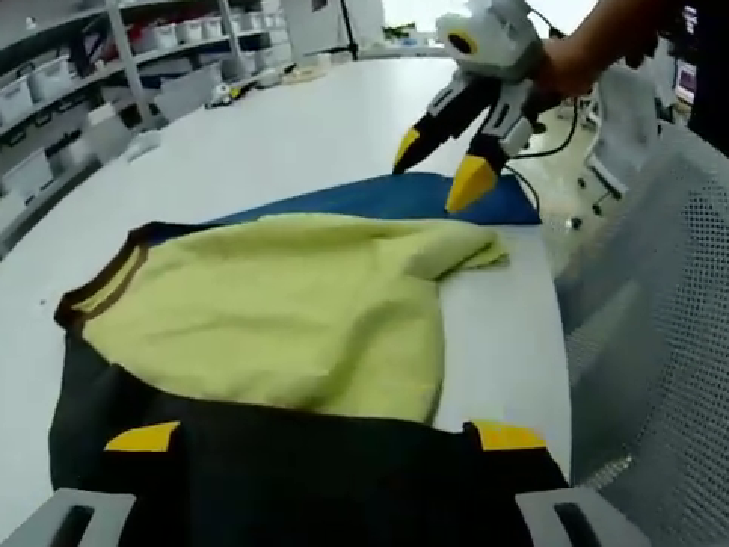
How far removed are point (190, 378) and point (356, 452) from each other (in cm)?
12.7

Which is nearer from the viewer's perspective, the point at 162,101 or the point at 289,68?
the point at 162,101

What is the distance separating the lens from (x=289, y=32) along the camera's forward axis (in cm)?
389.6

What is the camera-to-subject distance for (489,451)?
0.083 m

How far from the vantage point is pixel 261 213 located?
337 millimetres

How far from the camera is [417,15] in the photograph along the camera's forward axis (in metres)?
3.986

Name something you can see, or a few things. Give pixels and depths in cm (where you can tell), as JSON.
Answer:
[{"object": "yellow garment", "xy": [290, 313], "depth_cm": 22.5}, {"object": "wide white bench", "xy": [290, 132], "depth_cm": 58.3}, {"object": "mesh chair", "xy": [681, 328]}]

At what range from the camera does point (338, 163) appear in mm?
425

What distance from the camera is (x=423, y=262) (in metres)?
0.225

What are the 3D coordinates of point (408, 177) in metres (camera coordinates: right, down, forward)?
(0.053, -0.111, 0.361)

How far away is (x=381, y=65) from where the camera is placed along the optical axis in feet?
4.255

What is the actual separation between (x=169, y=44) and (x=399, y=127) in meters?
2.891

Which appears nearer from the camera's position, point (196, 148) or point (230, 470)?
point (230, 470)

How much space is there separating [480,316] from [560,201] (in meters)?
1.936

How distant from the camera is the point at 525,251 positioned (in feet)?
0.850

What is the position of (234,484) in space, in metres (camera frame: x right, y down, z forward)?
(-0.062, 0.106, 0.126)

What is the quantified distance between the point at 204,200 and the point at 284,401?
13.57 inches

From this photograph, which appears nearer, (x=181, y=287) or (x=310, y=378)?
(x=310, y=378)
